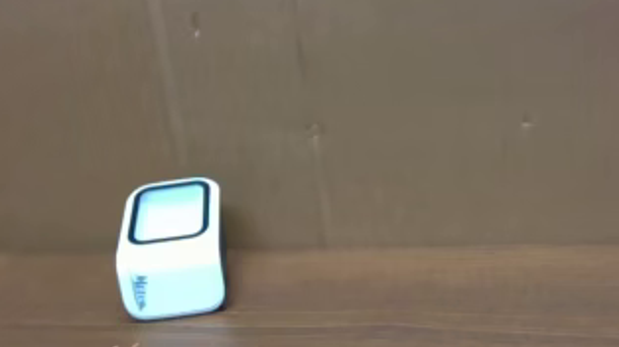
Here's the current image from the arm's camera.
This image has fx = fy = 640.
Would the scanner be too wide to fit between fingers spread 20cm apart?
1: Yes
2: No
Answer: 2
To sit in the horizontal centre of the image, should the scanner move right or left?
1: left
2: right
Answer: 2
